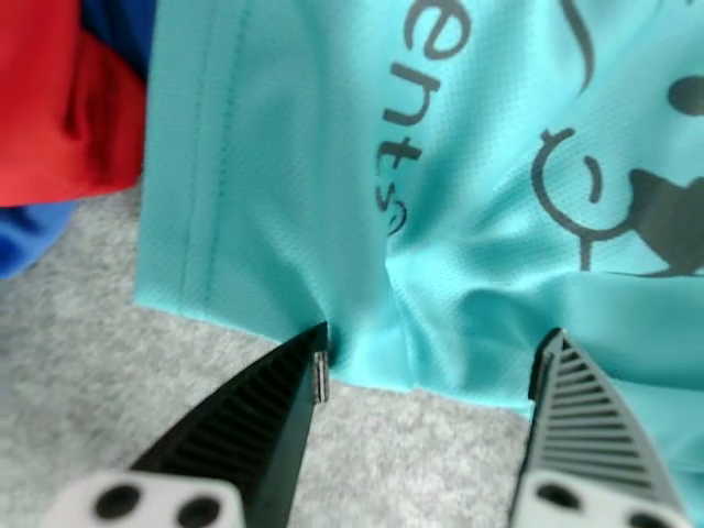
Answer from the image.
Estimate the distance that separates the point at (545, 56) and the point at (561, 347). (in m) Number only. 0.064
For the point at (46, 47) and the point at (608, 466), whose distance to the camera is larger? point at (46, 47)
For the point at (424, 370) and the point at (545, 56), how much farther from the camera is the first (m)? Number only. 0.034
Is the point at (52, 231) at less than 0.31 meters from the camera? Yes.
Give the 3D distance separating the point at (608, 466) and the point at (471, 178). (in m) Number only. 0.068
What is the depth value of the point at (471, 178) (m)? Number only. 0.120
